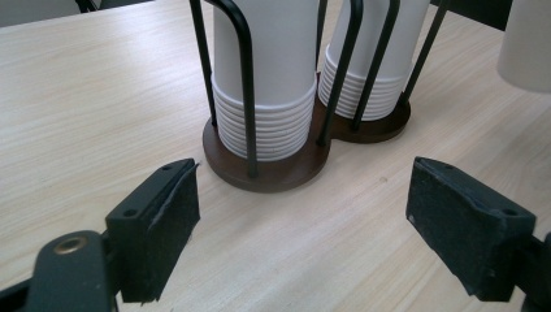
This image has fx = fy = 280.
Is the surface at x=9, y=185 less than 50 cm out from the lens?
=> yes
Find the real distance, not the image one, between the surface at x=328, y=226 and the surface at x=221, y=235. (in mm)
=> Approximately 73 mm.
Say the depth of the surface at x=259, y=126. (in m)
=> Looks like 0.191 m.
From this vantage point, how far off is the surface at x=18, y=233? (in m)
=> Looks like 0.183 m.
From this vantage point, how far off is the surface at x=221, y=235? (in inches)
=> 7.4 in.
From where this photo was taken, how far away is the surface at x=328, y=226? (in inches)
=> I'd estimate 7.8 in.
